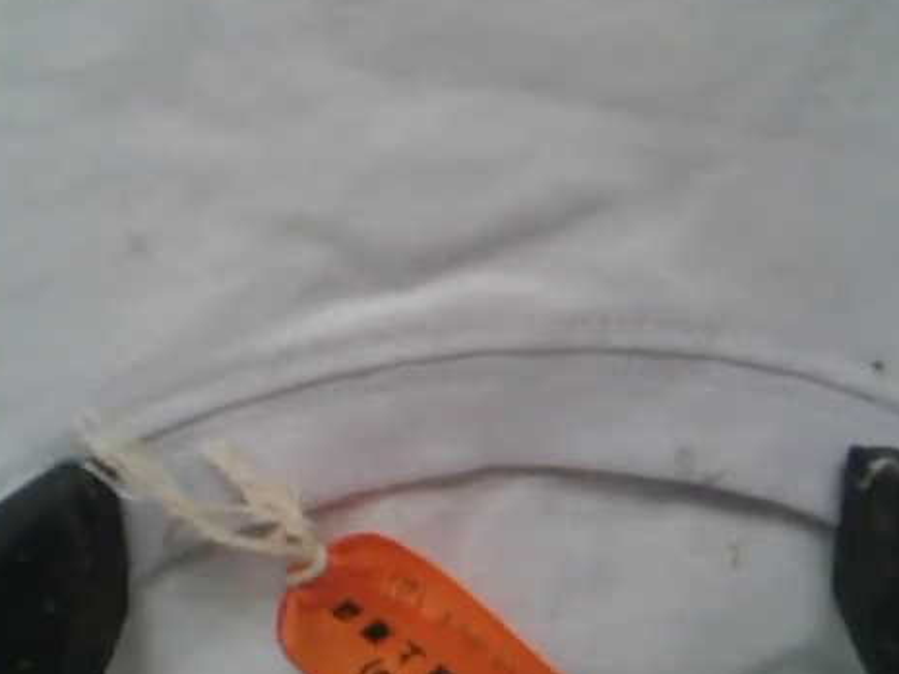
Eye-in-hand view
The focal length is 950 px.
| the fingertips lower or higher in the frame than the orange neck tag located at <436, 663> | Higher. |
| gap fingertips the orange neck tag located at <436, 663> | 17 millimeters. |
